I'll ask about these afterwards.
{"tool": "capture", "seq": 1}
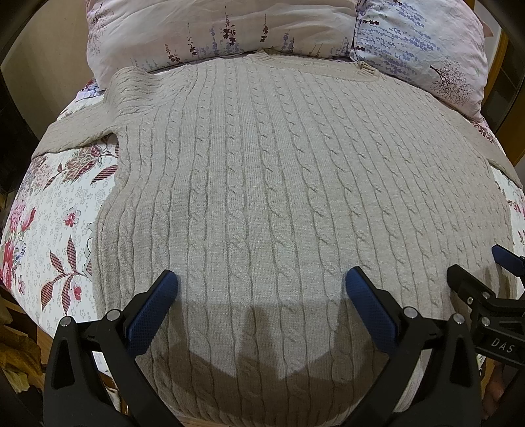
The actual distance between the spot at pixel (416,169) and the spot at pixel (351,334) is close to 5.7 in.
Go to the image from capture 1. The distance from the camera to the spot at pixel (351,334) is 3.6 in.
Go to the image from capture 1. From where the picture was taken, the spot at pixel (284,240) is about 4.6 in away.
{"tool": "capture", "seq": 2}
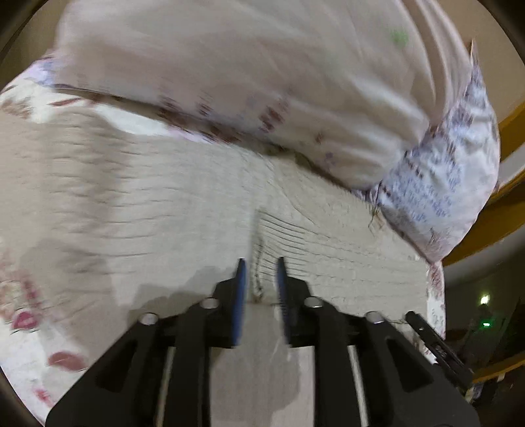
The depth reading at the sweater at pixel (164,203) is 5.2 in.
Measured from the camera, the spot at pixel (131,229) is 4.4 in away.
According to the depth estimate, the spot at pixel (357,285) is 7.5 in from the camera.
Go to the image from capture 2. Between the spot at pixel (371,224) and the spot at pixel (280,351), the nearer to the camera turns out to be the spot at pixel (280,351).
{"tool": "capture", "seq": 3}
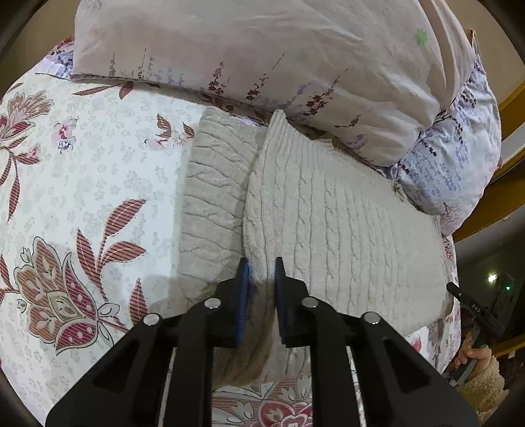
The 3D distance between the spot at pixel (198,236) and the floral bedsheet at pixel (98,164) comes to 3.7 in.
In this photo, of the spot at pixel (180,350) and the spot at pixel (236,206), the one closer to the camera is the spot at pixel (180,350).
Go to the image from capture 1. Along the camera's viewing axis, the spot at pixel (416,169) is 5.4 in out.
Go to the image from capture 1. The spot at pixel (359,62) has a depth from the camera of 9.2 in.
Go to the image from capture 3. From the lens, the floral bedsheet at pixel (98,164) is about 4.3 in away.
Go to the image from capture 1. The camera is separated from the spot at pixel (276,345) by 3.6 in.
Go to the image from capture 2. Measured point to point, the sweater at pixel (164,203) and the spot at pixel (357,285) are 7.9 in apart.
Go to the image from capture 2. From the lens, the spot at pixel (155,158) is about 5.5 in away.
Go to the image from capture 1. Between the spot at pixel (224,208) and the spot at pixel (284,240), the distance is 1.7 in.
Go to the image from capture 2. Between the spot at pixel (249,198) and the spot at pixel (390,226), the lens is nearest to the spot at pixel (249,198).
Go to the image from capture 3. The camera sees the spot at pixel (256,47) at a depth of 4.7 in.
